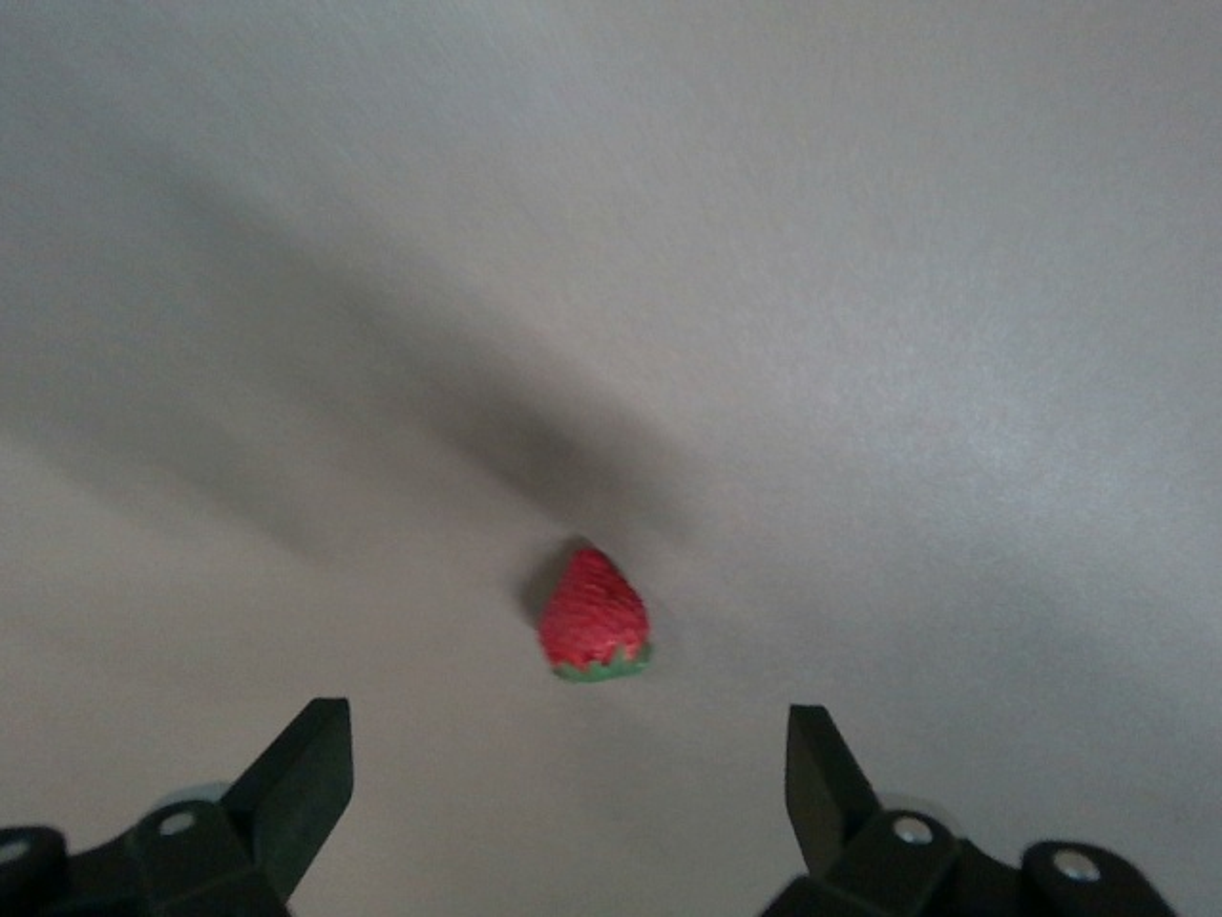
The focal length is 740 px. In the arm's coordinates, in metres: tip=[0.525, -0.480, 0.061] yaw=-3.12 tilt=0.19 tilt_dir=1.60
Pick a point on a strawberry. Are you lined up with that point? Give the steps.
Strawberry: pixel (596, 621)
Spot straight below the gripper: (578, 661)
Offset right in the image ~ 0.005 m
Offset up in the image ~ 0.010 m
Image right, in the arm's axes = (cos(yaw), sin(yaw)) = (cos(-3.12), sin(-3.12)) = (-1.000, -0.022)
Image up, in the arm's axes = (-sin(yaw), cos(yaw)) = (0.022, -1.000)
Move = offset right * image right + offset up * image up = 0.005 * (-1.000, -0.022) + 0.010 * (0.022, -1.000) = (-0.005, -0.010) m
Target = tip + move = (0.525, -0.480) + (-0.005, -0.010) = (0.520, -0.490) m
Length of the move = sqrt((-0.005)**2 + (-0.010)**2) = 0.011 m
Lined up (within 0.02 m)? 0.011 < 0.02, so yes
